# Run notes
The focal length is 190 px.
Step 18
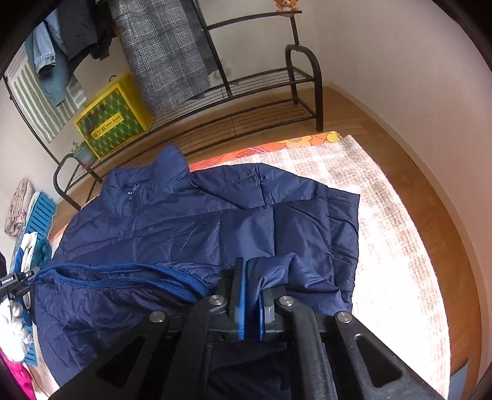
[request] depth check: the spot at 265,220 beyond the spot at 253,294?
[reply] Yes.
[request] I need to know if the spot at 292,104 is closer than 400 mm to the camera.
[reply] No.
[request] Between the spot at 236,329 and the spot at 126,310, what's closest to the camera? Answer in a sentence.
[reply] Between the spot at 236,329 and the spot at 126,310, the one closer to the camera is the spot at 236,329.
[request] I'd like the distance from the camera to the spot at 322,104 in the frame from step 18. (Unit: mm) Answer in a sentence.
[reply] Measured from the camera, the spot at 322,104 in the frame from step 18 is 668 mm away.
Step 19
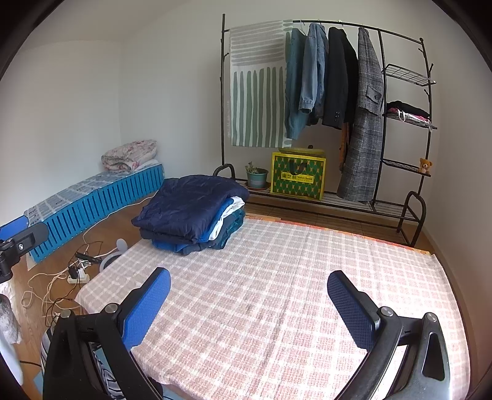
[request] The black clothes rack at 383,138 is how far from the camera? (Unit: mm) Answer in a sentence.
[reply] Seen from the camera, the black clothes rack at 383,138 lies at a depth of 819 mm.
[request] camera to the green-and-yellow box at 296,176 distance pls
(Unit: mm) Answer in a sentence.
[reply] The green-and-yellow box at 296,176 is at a depth of 1101 mm.
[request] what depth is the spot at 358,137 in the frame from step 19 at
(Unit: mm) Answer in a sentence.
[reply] The spot at 358,137 in the frame from step 19 has a depth from the camera of 779 mm.
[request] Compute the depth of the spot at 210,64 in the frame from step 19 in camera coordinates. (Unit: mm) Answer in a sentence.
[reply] The spot at 210,64 in the frame from step 19 has a depth from the camera of 1365 mm.
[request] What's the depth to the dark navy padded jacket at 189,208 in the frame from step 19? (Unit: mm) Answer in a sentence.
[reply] The dark navy padded jacket at 189,208 in the frame from step 19 sits 555 mm from the camera.
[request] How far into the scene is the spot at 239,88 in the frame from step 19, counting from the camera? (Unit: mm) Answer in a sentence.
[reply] The z-distance from the camera to the spot at 239,88 in the frame from step 19 is 1067 mm.
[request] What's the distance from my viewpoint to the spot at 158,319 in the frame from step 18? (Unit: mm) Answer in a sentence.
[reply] The camera is separated from the spot at 158,319 in the frame from step 18 by 63 mm.
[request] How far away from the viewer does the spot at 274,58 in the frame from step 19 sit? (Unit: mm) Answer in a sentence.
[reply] The camera sees the spot at 274,58 in the frame from step 19 at a depth of 893 mm.
